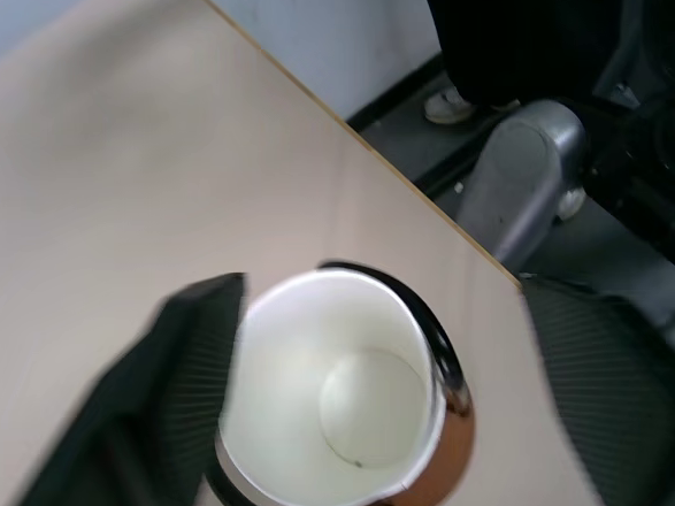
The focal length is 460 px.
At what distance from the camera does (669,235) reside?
1.291ft

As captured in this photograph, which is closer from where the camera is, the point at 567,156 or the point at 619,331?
the point at 619,331

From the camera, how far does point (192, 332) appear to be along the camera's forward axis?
0.073m

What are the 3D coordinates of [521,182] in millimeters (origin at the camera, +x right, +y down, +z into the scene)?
(190, -73, 469)

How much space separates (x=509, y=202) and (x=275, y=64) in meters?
0.282

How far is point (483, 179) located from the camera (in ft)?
1.643

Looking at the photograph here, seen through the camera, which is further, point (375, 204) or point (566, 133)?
point (566, 133)

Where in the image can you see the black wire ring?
[432, 334]

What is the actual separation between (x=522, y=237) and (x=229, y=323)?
0.470m

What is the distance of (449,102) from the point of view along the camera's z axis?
106.0cm

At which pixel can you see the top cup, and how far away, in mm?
(332, 405), 240 mm

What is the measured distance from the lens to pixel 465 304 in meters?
0.266

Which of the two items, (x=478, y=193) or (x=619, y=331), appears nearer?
(x=619, y=331)

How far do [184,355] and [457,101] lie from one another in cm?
109.1

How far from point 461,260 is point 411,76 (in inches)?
37.18

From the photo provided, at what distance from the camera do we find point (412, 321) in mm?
152

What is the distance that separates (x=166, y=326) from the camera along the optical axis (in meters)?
0.071

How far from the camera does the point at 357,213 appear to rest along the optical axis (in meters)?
0.309

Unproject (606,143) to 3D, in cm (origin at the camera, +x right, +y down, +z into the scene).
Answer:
(25.1, -10.3, 42.0)
